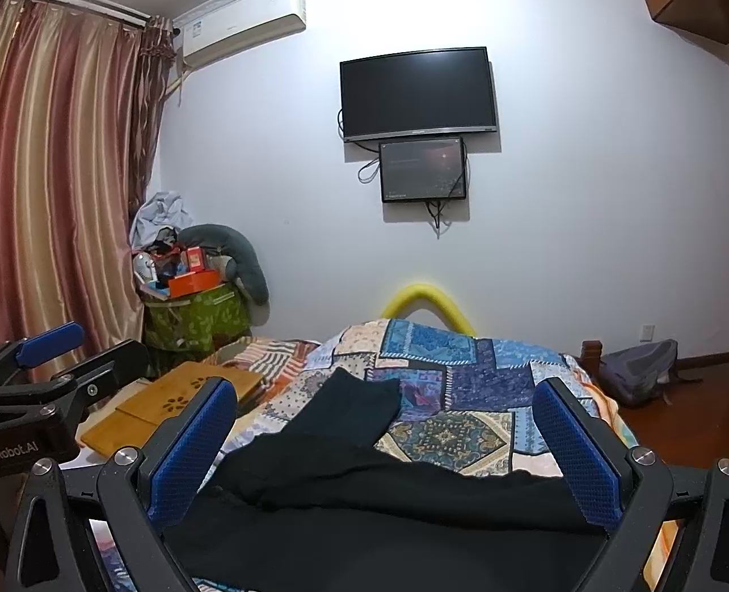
At what distance from the camera does pixel (473,102) appear?
Answer:
I'd estimate 1.36 meters.
Camera-to-pixel (251,46) range?
Answer:
Roughly 1.62 meters from the viewpoint.
depth from camera for pixel (414,97)
Answer:
Depth: 1.42 meters.
Depth of pixel (338,191) from the viewer?
Answer:
I'd estimate 1.71 meters.
For this image, determine the depth of pixel (132,316).
Answer:
That's 1.58 meters.
Give the 3D distance separating pixel (320,76) and pixel (338,191).
Answer:
They're about 0.64 meters apart.
What distance separates pixel (484,234) from the camera?
Answer:
1.57 meters from the camera.
Along the viewing direction, how far away is pixel (320,76)?
Answer:
1.57 meters.
